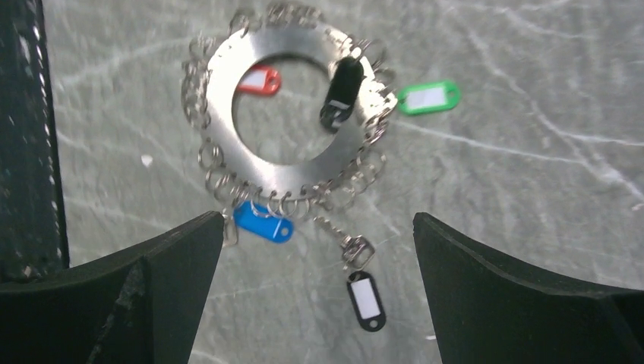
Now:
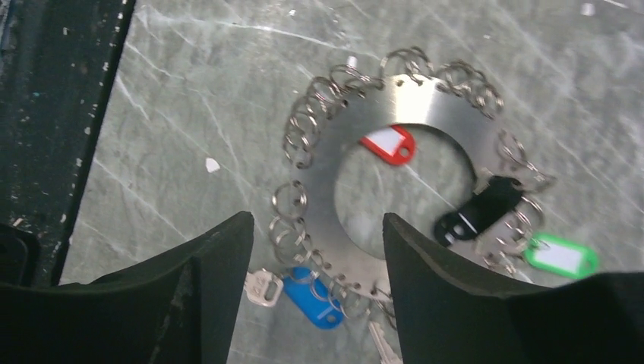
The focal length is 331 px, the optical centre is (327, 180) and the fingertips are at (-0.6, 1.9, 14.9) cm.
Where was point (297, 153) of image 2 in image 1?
[199, 120]
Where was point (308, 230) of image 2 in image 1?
[232, 169]
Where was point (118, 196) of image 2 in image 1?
[91, 216]
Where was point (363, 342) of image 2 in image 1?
[319, 238]
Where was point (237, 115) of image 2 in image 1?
[149, 116]
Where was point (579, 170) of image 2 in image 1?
[404, 32]
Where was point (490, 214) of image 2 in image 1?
[349, 89]
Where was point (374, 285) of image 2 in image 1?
[302, 188]
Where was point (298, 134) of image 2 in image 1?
[191, 105]
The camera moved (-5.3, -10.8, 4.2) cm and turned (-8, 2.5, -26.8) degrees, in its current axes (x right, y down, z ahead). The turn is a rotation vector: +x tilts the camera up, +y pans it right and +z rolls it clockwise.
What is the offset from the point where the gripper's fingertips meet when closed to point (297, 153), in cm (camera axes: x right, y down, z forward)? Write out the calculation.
Same point in image 1: (199, 120)
Lens distortion: small
With the camera's turn undone = (199, 120) rotated by (8, -2.5, 26.8) degrees = (231, 12)
Disparity in y = 12 − 153 = -141 px
Pixels from centre = 12 − 180 = -168 px
Depth = (focal length × move down − pixels from centre × move ahead) ÷ disparity = (331 × (-10.8) − (-168) × 4.2) ÷ (-141) = (-3574.8 − (-705.6)) ÷ (-141) = -2869.2 ÷ (-141) = 20.3 cm
Right of the camera = (x − centre x) × depth ÷ focal length = (297 − 327) × 20.3 ÷ 331 = -1.8 cm
Down from the camera = (y − centre y) × depth ÷ focal length = (153 − 180) × 20.3 ÷ 331 = -1.7 cm
Offset = (right, down, depth) − fingertips = (-1.8, -1.7, 20.3) − (-0.6, 1.9, 14.9) = (-1.2, -3.6, 5.4) cm
Would the fingertips close on that exact spot? no
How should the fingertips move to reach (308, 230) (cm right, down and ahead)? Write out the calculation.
Same point in image 1: (232, 169)
Lens distortion: small
With the camera's turn undone = (232, 169) rotated by (8, -2.5, 26.8) degrees = (241, 76)
Disparity in y = 76 − 230 = -154 px
Pixels from centre = 76 − 180 = -104 px
Depth = (focal length × move down − pixels from centre × move ahead) ÷ disparity = (331 × (-10.8) − (-104) × 4.2) ÷ (-154) = (-3574.8 − (-436.8)) ÷ (-154) = -3138 ÷ (-154) = 20.4 cm
Right of the camera = (x − centre x) × depth ÷ focal length = (308 − 327) × 20.4 ÷ 331 = -1.2 cm
Down from the camera = (y − centre y) × depth ÷ focal length = (230 − 180) × 20.4 ÷ 331 = 3.1 cm
Offset = (right, down, depth) − fingertips = (-1.2, 3.1, 20.4) − (-0.6, 1.9, 14.9) = (-0.6, 1.2, 5.5) cm
Would the fingertips close on that exact spot? no
